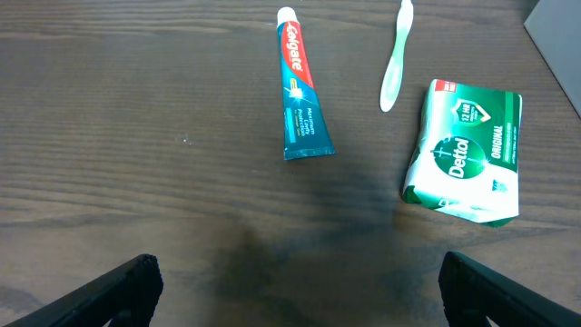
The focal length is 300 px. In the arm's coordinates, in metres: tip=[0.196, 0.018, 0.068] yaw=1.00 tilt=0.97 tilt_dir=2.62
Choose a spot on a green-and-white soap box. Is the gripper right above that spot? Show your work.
Green-and-white soap box: pixel (465, 151)
Going straight down, the gripper lands at: (301, 294)
Error right in the image ≈ 0.095 m
Error up in the image ≈ 0.070 m
Image right, in the arm's axes = (cos(yaw), sin(yaw)) = (cos(1.00), sin(1.00)) = (0.540, 0.841)
Image up, in the arm's axes = (-sin(yaw), cos(yaw)) = (-0.841, 0.540)
Move = error right × image right + error up × image up = 0.095 × (0.540, 0.841) + 0.070 × (-0.841, 0.540) = (-0.008, 0.118) m
Goal = tip + move = (0.196, 0.018) + (-0.008, 0.118) = (0.188, 0.136) m
Distance to move = √((-0.008)² + 0.118²) = 0.118 m
Lined up (within 0.02 m)? 0.118 ≥ 0.02, so no
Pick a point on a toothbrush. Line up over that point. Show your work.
Toothbrush: pixel (395, 54)
Going straight down, the gripper lands at: (301, 294)
Error right in the image ≈ 0.077 m
Error up in the image ≈ 0.176 m
Image right, in the arm's axes = (cos(yaw), sin(yaw)) = (cos(1.00), sin(1.00)) = (0.540, 0.841)
Image up, in the arm's axes = (-sin(yaw), cos(yaw)) = (-0.841, 0.540)
Move = error right × image right + error up × image up = 0.077 × (0.540, 0.841) + 0.176 × (-0.841, 0.540) = (-0.106, 0.160) m
Goal = tip + move = (0.196, 0.018) + (-0.106, 0.160) = (0.090, 0.178) m
Distance to move = √((-0.106)² + 0.160²) = 0.192 m
Lined up before the move (within 0.02 m)? 0.192 ≥ 0.02, so no
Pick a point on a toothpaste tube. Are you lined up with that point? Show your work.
Toothpaste tube: pixel (299, 86)
Going straight down, the gripper lands at: (301, 294)
Error right in the image ≈ 0.000 m
Error up in the image ≈ 0.137 m
Image right, in the arm's axes = (cos(yaw), sin(yaw)) = (cos(1.00), sin(1.00)) = (0.540, 0.841)
Image up, in the arm's axes = (-sin(yaw), cos(yaw)) = (-0.841, 0.540)
Move = error right × image right + error up × image up = 0.000 × (0.540, 0.841) + 0.137 × (-0.841, 0.540) = (-0.115, 0.074) m
Goal = tip + move = (0.196, 0.018) + (-0.115, 0.074) = (0.081, 0.092) m
Distance to move = √((-0.115)² + 0.074²) = 0.137 m
Lined up (within 0.02 m)? 0.137 ≥ 0.02, so no
